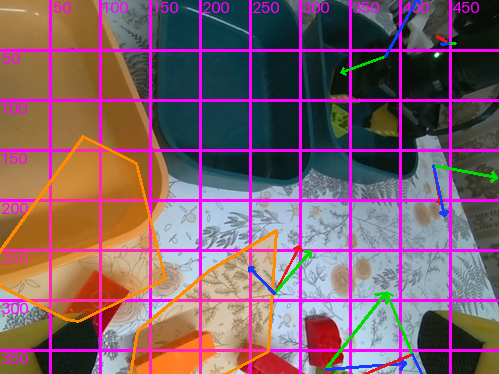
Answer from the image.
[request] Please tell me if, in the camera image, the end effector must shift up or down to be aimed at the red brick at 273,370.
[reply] down
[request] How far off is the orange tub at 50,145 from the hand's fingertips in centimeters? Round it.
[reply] 26
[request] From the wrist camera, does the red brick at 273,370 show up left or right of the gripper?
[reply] right
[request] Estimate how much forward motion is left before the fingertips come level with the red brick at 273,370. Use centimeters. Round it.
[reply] 13
